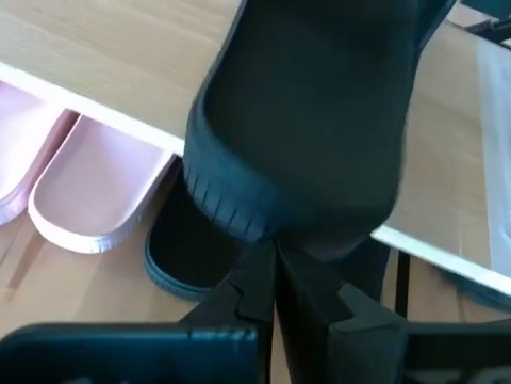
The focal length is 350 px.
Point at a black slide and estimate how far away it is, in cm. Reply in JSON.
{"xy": [294, 144], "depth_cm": 12.1}
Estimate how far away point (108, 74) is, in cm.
16.4
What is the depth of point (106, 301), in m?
0.249
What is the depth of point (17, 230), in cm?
25.7
